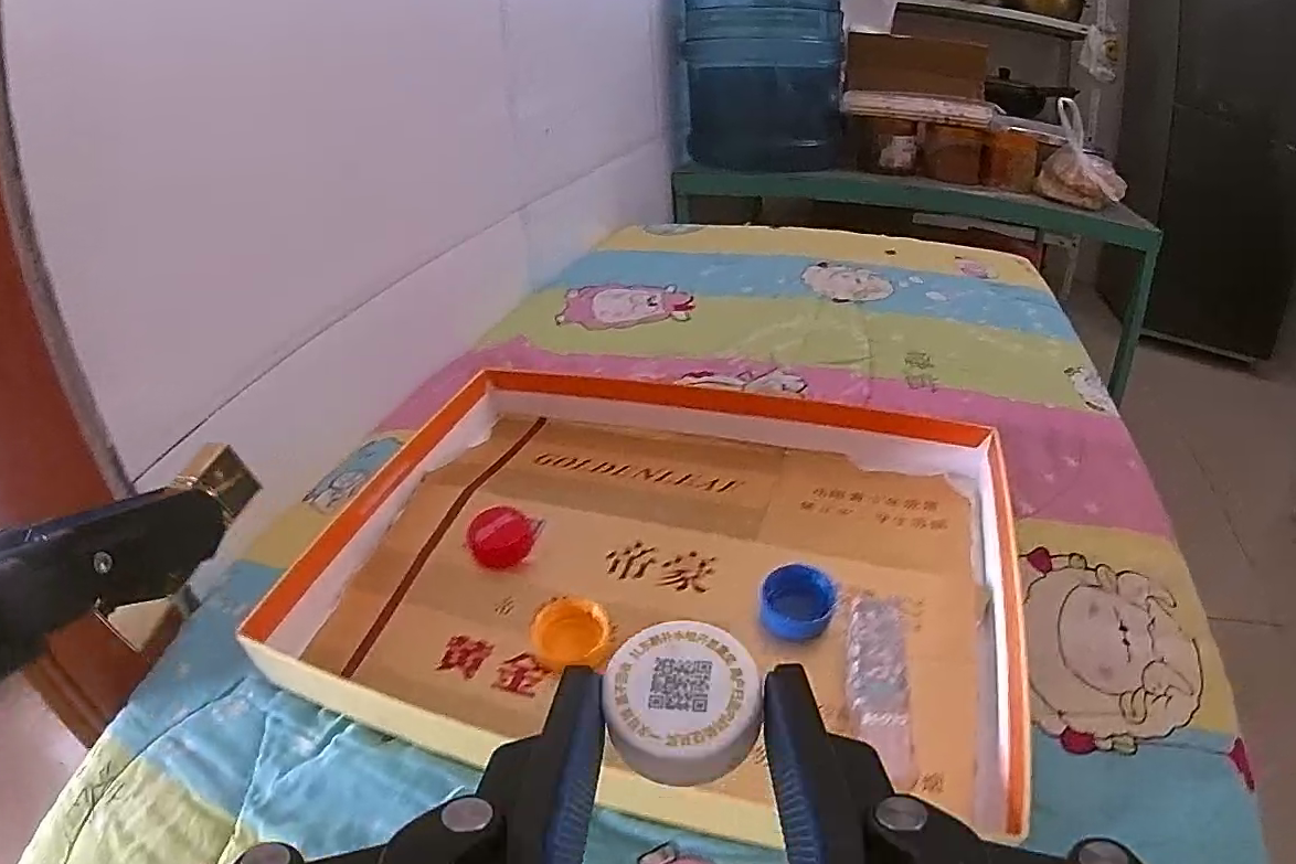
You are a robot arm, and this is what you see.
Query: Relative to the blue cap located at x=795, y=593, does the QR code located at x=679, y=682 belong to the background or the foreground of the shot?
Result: The foreground.
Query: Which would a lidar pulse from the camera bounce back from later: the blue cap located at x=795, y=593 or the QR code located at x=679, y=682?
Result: The blue cap.
